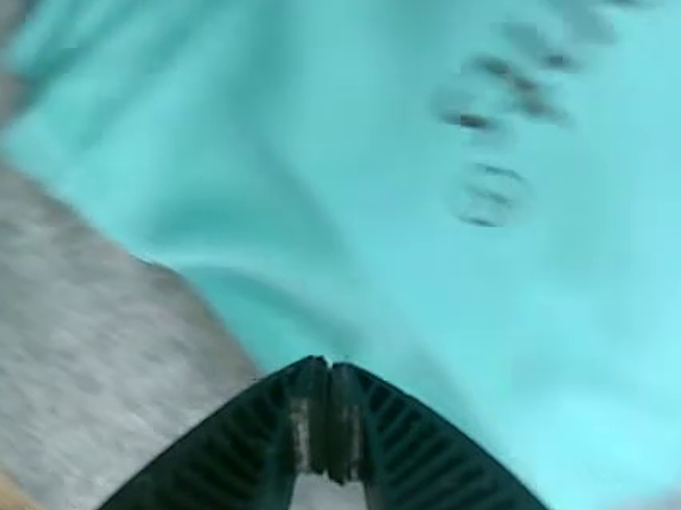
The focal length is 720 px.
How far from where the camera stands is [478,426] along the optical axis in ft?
0.64

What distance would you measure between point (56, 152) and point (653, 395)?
160mm

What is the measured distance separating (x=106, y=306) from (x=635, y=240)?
0.435 feet

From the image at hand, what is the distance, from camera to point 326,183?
6.82 inches

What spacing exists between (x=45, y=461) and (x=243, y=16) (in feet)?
0.43

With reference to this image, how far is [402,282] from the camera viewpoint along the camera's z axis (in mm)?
181

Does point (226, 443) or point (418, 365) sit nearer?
point (226, 443)

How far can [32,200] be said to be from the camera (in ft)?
0.60

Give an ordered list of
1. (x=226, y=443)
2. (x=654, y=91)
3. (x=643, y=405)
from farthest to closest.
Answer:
(x=643, y=405)
(x=654, y=91)
(x=226, y=443)

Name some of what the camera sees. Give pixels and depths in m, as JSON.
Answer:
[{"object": "teal shirt", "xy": [426, 79], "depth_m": 0.164}]

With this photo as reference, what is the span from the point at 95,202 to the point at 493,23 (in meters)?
0.10

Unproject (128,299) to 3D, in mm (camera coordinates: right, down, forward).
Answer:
(-53, 11, 188)

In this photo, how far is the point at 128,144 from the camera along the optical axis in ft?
0.56

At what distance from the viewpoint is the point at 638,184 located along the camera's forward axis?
0.17m

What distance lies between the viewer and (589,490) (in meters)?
0.20

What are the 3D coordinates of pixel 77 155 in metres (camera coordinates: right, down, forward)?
(-0.061, -0.023, 0.175)

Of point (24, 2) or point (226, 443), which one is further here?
point (24, 2)

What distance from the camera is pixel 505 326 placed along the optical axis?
183 mm
